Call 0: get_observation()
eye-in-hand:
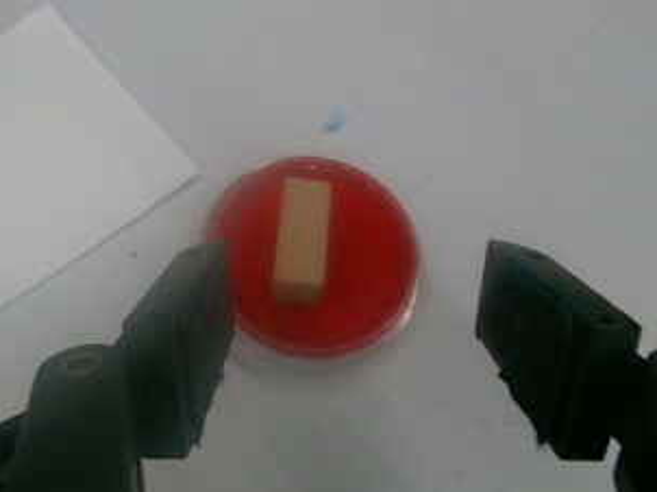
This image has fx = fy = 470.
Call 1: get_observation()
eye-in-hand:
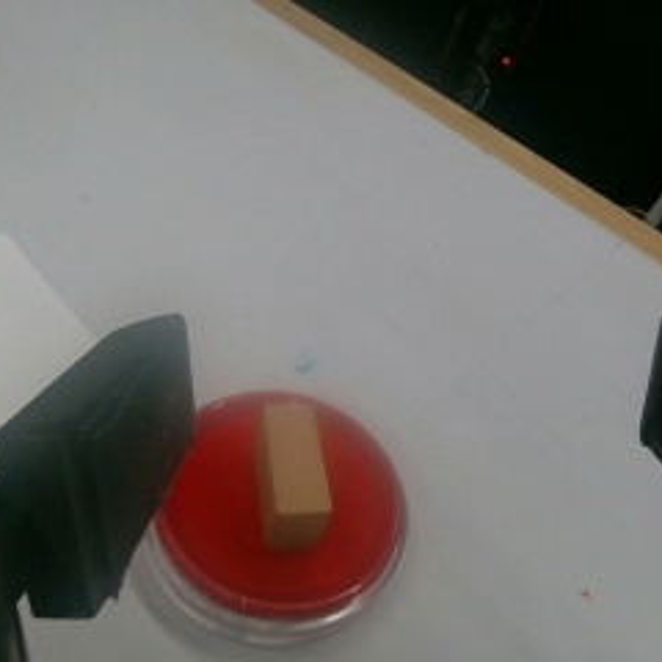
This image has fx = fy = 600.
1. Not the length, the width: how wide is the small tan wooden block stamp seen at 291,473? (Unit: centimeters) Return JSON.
{"result_cm": 2.0}
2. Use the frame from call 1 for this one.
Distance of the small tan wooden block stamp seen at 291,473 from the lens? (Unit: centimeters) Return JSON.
{"result_cm": 16.0}
